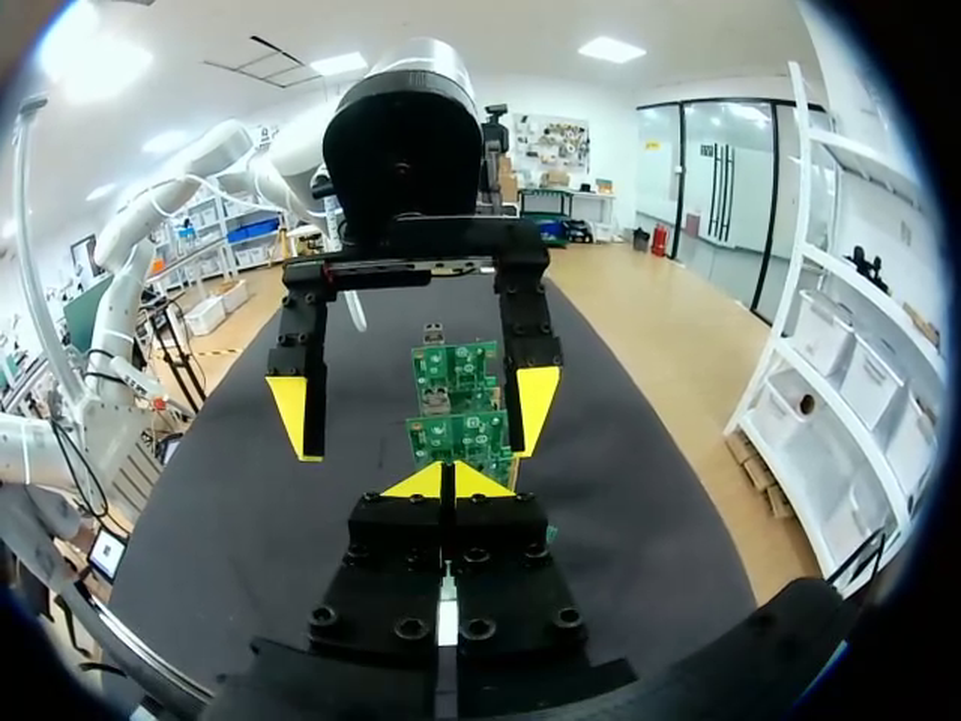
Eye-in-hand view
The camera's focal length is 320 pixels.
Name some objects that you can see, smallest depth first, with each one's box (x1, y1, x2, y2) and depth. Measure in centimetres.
- green circuit board: [405, 326, 514, 487], 18.1 cm
- white storage bin: [185, 296, 225, 336], 235.3 cm
- white storage bin: [219, 279, 249, 312], 276.4 cm
- cardboard box: [499, 174, 518, 203], 335.2 cm
- red fire extinguisher: [652, 224, 668, 257], 353.2 cm
- cardboard box: [541, 170, 571, 188], 389.5 cm

